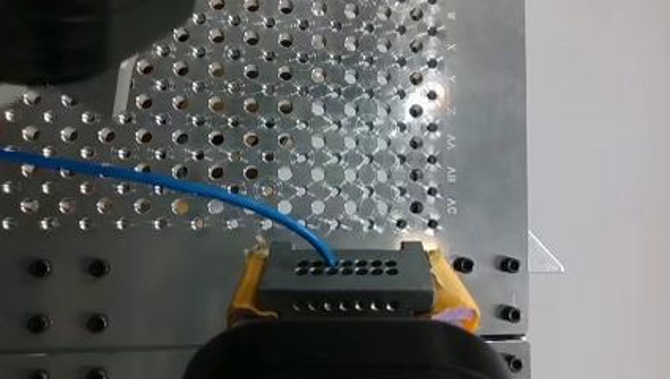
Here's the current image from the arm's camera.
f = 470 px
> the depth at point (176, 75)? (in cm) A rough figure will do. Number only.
28
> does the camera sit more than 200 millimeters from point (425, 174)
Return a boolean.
true
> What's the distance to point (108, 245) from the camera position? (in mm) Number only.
268
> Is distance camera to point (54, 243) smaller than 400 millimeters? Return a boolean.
true
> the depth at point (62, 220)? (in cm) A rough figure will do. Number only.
27
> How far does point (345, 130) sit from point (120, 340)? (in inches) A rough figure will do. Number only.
7
